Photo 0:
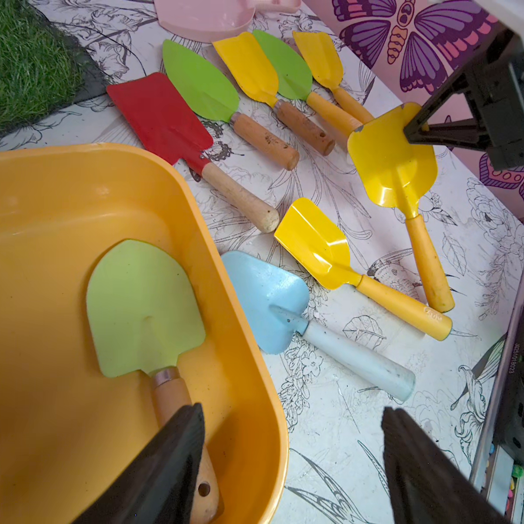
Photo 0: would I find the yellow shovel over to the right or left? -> Right
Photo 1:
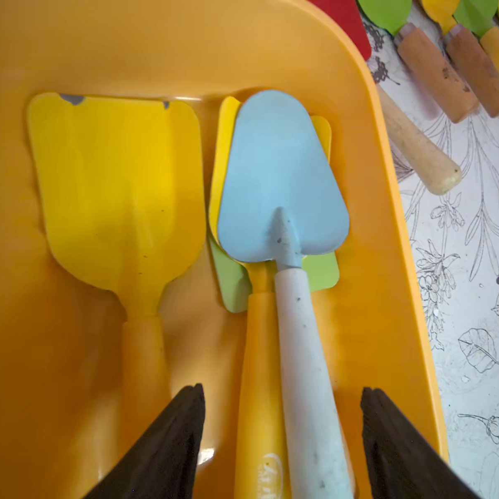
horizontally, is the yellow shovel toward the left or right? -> Left
